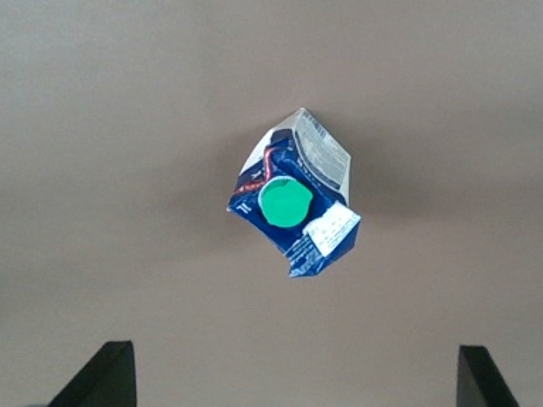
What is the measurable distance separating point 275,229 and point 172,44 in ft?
0.819

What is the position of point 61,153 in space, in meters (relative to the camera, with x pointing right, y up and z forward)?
(-0.205, 0.050, 0.566)

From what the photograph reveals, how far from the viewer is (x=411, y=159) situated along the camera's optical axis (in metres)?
0.536

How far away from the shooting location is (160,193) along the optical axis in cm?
57.0

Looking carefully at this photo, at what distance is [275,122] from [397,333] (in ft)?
0.863

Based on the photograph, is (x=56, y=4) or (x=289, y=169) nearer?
(x=289, y=169)

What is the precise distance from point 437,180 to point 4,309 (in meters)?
0.472

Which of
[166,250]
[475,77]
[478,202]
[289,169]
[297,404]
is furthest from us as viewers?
[297,404]

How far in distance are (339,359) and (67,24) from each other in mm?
438

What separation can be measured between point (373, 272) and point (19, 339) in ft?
1.264

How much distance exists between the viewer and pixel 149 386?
0.637m

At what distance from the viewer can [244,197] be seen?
0.367m

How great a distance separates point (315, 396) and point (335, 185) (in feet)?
0.960

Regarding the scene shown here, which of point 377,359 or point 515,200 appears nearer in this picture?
point 515,200

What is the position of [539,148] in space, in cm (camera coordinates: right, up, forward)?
(26.9, 5.5, 52.1)

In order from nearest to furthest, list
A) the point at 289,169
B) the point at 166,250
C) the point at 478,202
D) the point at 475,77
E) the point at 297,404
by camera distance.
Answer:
the point at 289,169, the point at 475,77, the point at 478,202, the point at 166,250, the point at 297,404

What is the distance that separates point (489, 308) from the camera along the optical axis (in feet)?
1.888

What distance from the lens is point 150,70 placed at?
0.534 meters

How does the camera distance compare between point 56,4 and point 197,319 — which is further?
point 197,319

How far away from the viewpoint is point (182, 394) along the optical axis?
25.07 inches

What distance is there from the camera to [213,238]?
0.579 meters

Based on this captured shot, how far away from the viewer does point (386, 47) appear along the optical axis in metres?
0.506

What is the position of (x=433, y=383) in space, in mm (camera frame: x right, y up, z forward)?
(180, -200, 608)
